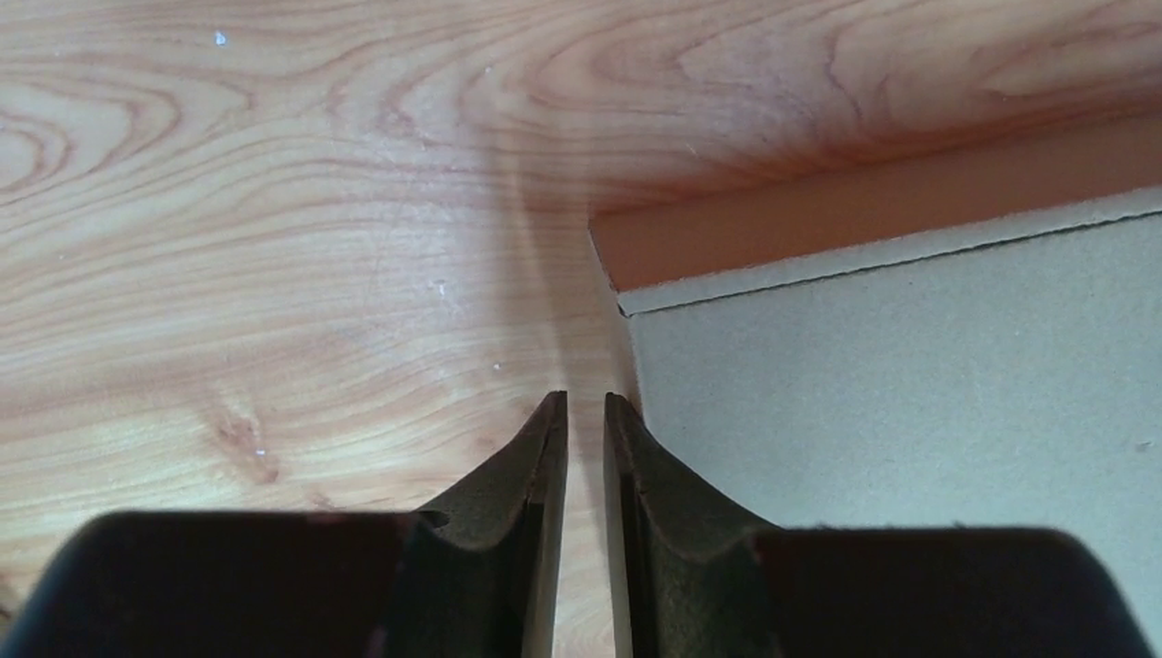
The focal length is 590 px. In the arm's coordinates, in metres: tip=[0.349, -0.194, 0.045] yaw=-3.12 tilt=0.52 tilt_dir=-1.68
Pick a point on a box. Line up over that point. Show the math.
Box: at (889, 322)
Spot straight below the gripper: (577, 351)
Gap right in the picture ≈ 0.060 m
Gap up in the picture ≈ 0.031 m
Picture right, in the arm's axes = (cos(yaw), sin(yaw)) = (cos(-3.12), sin(-3.12)) = (-1.000, -0.022)
Picture up, in the arm's axes = (-sin(yaw), cos(yaw)) = (0.022, -1.000)
Move = gap right · picture right + gap up · picture up = 0.060 · (-1.000, -0.022) + 0.031 · (0.022, -1.000) = (-0.059, -0.032) m
Target = tip + move = (0.349, -0.194) + (-0.059, -0.032) = (0.290, -0.226) m
Distance to move = √((-0.059)² + (-0.032)²) = 0.067 m
Already lined up (within 0.02 m)? 0.067 ≥ 0.02, so no
